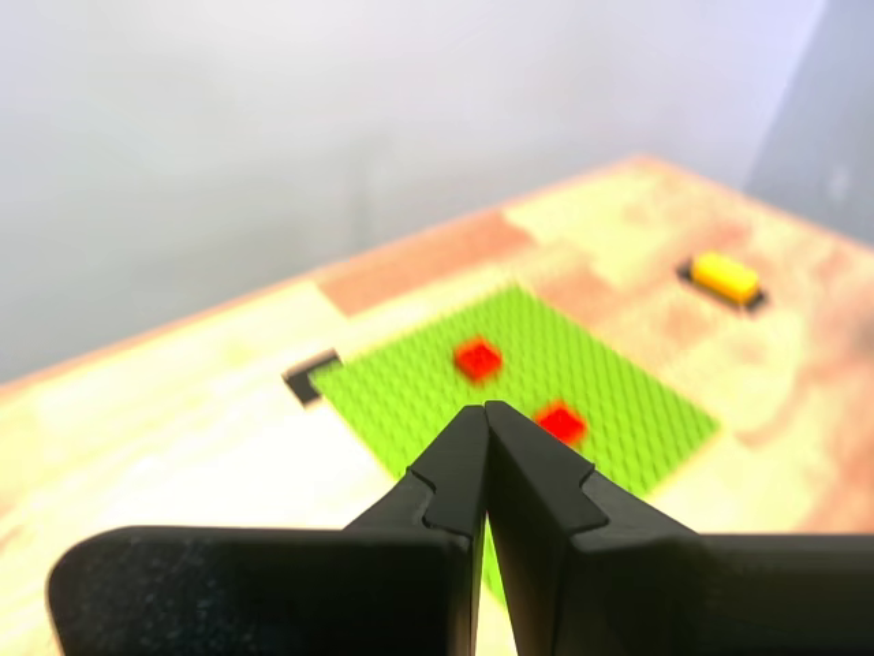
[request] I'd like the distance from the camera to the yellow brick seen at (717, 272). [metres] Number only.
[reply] 0.610
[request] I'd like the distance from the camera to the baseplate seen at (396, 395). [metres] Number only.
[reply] 0.457
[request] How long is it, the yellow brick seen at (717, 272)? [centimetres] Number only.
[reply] 7.5
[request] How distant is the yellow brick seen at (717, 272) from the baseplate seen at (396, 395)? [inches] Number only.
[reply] 16.0
